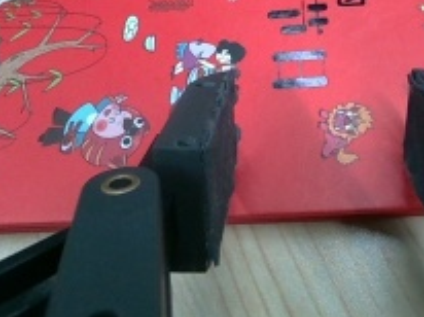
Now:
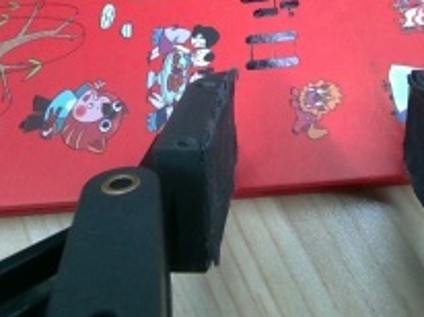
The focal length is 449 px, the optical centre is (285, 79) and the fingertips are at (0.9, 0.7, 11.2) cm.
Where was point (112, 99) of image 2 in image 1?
[133, 115]
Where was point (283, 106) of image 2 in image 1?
[311, 128]
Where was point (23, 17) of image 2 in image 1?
[45, 26]
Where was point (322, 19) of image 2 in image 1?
[351, 38]
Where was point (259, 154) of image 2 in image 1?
[285, 177]
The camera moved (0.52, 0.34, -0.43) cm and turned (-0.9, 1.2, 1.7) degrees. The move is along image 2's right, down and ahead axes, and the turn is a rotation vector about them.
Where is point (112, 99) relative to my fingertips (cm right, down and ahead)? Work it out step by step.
Match in image 1: (133, 115)
Lens distortion: small
Corrected for the turn = (133, 115) rotated by (0.9, -1.2, -1.7) degrees = (124, 113)
Disparity in y = 113 - 99 = 14 px
Pixels from centre = 113 - 79 = 34 px
Depth = (focal length * move down - pixels from centre * move ahead) / disparity = (449 * 0.34 - 34 * (-0.43)) / 14 = (152.66 - (-14.62)) / 14 = 167.28 / 14 = 11.9 cm
Right of the camera = (x - centre x) * depth / focal length = (112 - 285) * 11.9 / 449 = -4.6 cm
Down from the camera = (y - centre y) * depth / focal length = (99 - 79) * 11.9 / 449 = 0.5 cm
From the fingertips = (right, down, depth) - fingertips = (-4.6, 0.5, 11.9) - (0.9, 0.7, 11.2) = (-5.5, -0.2, 0.7) cm
Would the fingertips close on that exact spot? no
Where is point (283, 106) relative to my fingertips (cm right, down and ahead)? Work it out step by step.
Match in image 1: (311, 128)
Lens distortion: small
Corrected for the turn = (311, 128) rotated by (0.9, -1.2, -1.7) degrees = (303, 120)
Disparity in x = 303 - 283 = 20 px
Pixels from centre = 303 - 285 = 18 px
Depth = (focal length * move right - pixels from centre * move ahead) / disparity = (449 * 0.52 - 18 * (-0.43)) / 20 = (233.48 - (-7.74)) / 20 = 241.22 / 20 = 12.1 cm
Right of the camera = (x - centre x) * depth / focal length = (283 - 285) * 12.1 / 449 = -0.1 cm
Down from the camera = (y - centre y) * depth / focal length = (106 - 79) * 12.1 / 449 = 0.7 cm
From the fingertips = (right, down, depth) - fingertips = (-0.1, 0.7, 12.1) - (0.9, 0.7, 11.2) = (-1.0, 0.0, 0.9) cm
Would the fingertips close on that exact spot? maybe
